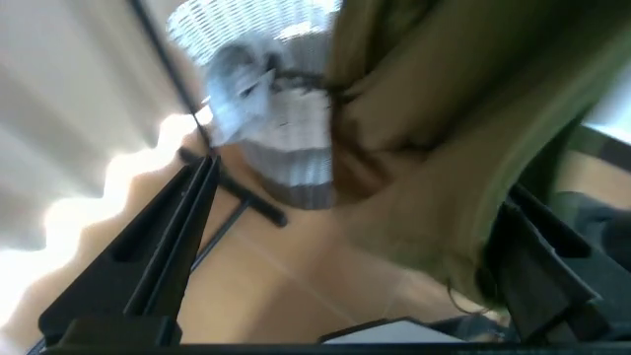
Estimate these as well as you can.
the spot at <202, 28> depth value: 0.637 m
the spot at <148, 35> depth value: 0.747 m
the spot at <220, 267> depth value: 0.789 m
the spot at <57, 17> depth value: 0.591 m
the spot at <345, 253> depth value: 0.798 m
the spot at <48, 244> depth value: 0.812 m
